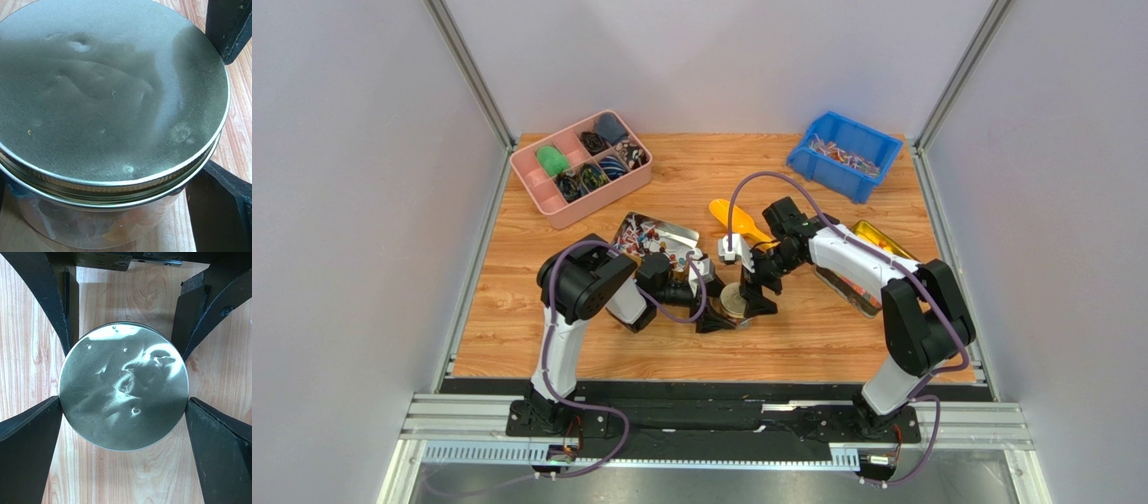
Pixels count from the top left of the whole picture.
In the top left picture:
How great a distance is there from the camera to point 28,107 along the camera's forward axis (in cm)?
9.4

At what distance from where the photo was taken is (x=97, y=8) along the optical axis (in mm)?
120

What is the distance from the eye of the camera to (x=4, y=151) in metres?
0.087

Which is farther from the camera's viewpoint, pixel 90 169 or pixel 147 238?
pixel 147 238

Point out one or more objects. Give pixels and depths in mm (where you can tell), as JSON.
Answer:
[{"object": "round metal lid", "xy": [100, 88], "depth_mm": 101}, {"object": "clear jar", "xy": [96, 217]}]

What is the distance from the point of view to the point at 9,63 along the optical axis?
10.1cm

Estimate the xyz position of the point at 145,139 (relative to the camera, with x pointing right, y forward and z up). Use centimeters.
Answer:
(0.5, 9.4, -0.4)

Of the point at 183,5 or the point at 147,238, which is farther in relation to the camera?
the point at 183,5

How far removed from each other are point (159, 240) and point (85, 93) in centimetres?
9.0

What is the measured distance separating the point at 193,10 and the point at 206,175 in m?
0.177

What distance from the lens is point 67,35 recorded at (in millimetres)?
111

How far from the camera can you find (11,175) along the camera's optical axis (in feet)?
0.306

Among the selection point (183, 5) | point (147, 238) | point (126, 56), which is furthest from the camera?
point (183, 5)

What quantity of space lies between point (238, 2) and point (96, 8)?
47mm

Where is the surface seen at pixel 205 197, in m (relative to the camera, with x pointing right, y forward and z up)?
(0.028, 0.124, -0.025)

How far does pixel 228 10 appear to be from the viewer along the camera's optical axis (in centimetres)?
11.4

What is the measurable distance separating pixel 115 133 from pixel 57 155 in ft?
0.056

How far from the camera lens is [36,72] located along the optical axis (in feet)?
0.331
